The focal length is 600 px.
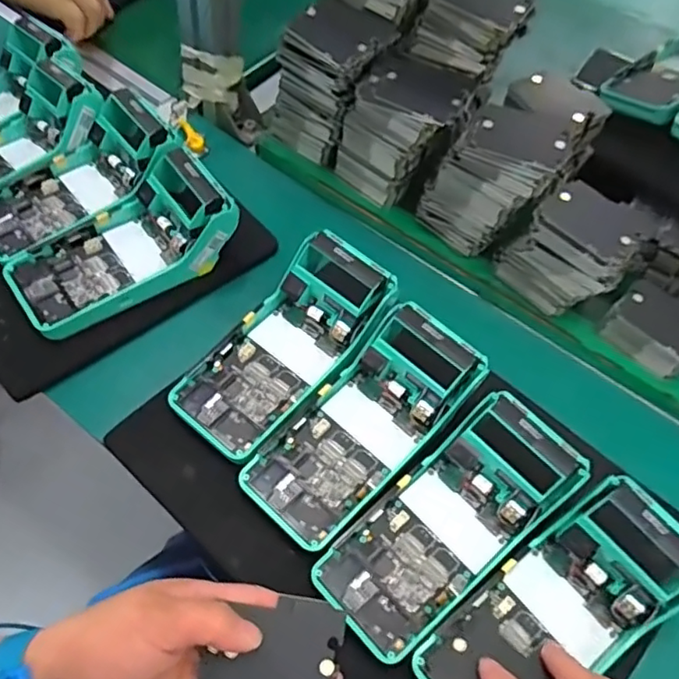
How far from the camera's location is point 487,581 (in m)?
0.358

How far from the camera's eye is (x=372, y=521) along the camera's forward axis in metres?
0.375

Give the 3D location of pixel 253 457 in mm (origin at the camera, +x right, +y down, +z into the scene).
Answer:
(-58, 79, 387)

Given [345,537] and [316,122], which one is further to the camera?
[316,122]

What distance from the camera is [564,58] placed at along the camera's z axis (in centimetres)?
72.1

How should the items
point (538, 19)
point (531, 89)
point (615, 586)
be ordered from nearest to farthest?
point (615, 586)
point (531, 89)
point (538, 19)

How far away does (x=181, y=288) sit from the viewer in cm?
47.9

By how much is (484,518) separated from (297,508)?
125 mm

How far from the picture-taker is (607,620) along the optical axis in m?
0.367

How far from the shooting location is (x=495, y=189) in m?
0.462

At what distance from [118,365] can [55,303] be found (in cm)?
6.4

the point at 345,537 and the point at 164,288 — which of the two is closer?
the point at 345,537

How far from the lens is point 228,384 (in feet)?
1.380

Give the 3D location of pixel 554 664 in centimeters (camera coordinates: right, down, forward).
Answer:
(11.8, 18.0, 32.4)

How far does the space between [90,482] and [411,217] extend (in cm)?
95.3

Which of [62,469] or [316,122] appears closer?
[316,122]

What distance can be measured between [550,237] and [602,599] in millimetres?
248

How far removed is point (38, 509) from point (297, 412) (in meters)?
0.952

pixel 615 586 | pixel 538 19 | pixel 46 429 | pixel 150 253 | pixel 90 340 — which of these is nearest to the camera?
pixel 615 586

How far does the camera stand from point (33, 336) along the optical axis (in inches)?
16.63

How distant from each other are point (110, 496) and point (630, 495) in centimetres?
111.6

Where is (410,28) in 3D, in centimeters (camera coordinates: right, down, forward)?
(5.4, -24.5, 51.0)

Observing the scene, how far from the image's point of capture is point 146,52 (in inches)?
34.17
